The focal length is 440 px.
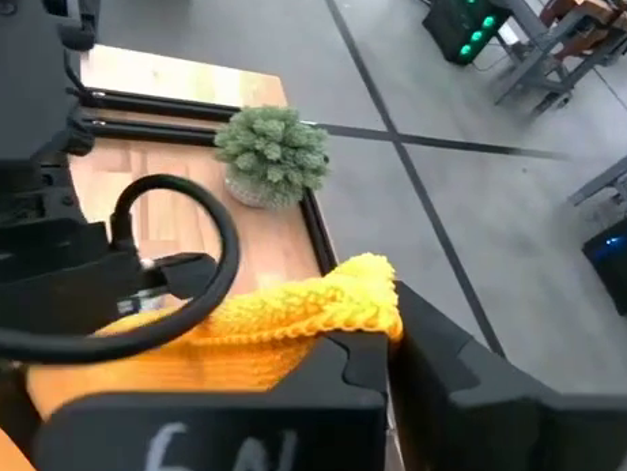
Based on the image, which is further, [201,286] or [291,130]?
[291,130]

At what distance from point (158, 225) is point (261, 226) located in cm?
14.0

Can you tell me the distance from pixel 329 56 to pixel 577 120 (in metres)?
2.383

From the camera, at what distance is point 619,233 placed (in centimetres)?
244.1

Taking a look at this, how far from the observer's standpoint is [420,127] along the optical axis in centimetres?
258.2

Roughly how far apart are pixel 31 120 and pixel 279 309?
0.112 m

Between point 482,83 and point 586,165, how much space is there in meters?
1.011

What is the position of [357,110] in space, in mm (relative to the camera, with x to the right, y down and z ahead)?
(242, -683, 2400)

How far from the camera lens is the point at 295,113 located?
0.596 meters

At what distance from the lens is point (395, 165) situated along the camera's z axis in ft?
7.465

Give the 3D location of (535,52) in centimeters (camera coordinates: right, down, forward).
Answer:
(155.4, -128.1, 297.2)

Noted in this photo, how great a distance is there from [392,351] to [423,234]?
6.770ft

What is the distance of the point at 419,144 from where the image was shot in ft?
8.104

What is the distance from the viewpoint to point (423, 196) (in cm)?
223.0

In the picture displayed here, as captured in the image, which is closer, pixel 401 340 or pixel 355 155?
pixel 401 340

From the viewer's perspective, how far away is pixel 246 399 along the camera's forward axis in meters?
0.035

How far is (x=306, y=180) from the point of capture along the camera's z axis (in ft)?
1.941

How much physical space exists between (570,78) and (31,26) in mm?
3979

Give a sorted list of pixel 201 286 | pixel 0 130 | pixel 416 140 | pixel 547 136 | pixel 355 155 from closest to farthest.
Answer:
1. pixel 0 130
2. pixel 201 286
3. pixel 355 155
4. pixel 416 140
5. pixel 547 136

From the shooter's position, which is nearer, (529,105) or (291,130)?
(291,130)

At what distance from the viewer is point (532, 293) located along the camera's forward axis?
7.130 feet

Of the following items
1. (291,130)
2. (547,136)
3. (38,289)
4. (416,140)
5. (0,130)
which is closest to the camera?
(0,130)

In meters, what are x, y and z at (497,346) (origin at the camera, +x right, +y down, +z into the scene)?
(0.806, 0.485, 1.880)
